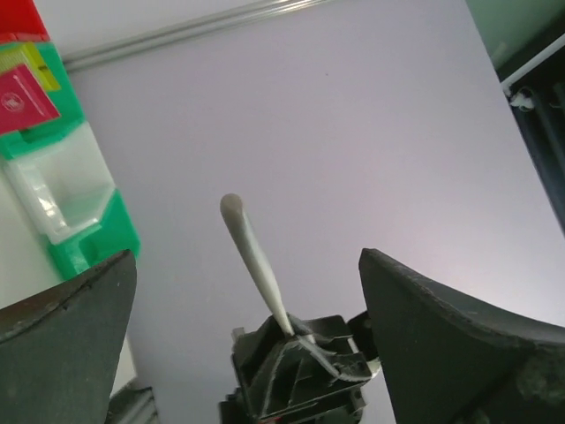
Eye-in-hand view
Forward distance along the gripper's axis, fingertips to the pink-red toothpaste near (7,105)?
16.8 cm from the fingertips.
